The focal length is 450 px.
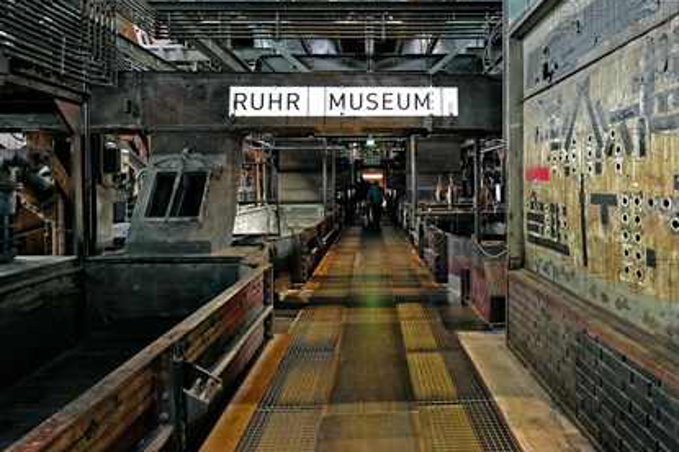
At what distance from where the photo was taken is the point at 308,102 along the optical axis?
19.6ft

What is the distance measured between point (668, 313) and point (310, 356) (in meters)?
3.47

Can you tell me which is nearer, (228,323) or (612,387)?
(612,387)

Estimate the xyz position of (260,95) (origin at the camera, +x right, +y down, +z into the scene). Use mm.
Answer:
(-1031, -1753, 6089)

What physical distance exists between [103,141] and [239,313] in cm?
413

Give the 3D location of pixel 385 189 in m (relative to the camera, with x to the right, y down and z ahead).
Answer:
(3.15, -2.51, 30.14)

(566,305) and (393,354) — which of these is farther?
(393,354)

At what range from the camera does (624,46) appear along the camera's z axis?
2.72 meters

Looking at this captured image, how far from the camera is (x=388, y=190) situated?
2892 centimetres

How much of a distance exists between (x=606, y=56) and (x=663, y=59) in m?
0.66

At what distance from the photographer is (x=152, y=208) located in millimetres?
6800

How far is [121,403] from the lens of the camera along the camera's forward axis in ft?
8.20

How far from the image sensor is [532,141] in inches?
174

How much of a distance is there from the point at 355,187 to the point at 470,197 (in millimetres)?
12541

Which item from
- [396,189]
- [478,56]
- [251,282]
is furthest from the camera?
[396,189]

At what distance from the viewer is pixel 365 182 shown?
98.8ft

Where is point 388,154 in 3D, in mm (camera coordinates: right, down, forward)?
(2758, -3948, 24573)

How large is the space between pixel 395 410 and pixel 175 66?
35.6 feet

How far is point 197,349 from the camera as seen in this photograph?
3408 millimetres

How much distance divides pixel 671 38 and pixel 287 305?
232 inches

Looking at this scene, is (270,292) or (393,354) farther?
(270,292)

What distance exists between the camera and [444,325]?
5.85 meters

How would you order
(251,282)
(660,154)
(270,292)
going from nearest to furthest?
(660,154) < (251,282) < (270,292)
